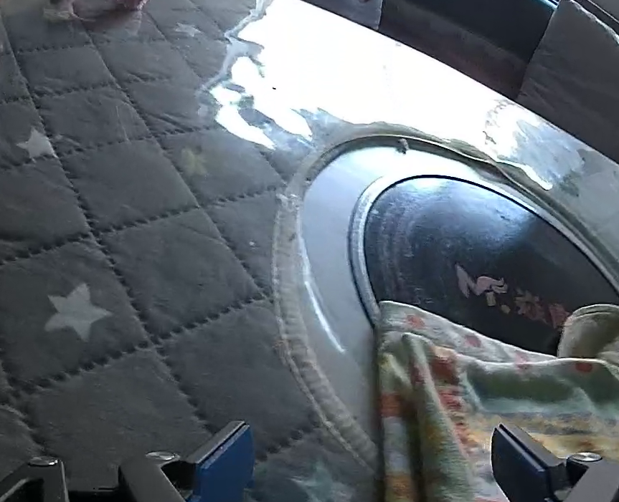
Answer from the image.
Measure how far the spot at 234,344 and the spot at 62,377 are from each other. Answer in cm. 6.6
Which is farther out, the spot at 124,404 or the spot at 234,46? spot at 234,46
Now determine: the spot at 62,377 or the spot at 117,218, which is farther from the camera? spot at 117,218
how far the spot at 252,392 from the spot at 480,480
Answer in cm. 8.9
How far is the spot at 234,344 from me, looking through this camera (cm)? 19.7
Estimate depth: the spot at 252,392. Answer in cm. 18.6
